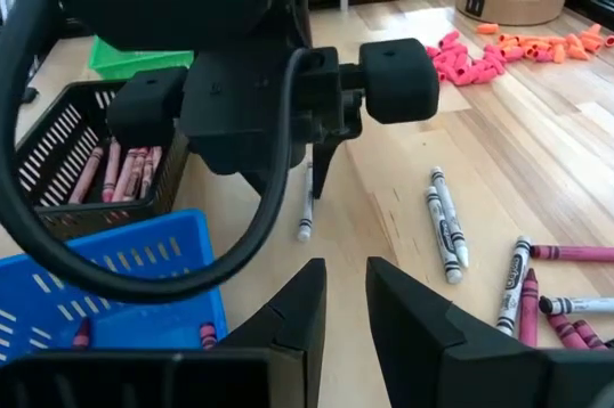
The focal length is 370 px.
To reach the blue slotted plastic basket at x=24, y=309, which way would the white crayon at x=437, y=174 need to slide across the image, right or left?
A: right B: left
B
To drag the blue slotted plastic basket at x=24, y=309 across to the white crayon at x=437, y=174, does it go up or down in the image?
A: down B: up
B
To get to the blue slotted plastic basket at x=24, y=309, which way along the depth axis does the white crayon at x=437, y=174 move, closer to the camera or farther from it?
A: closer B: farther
A
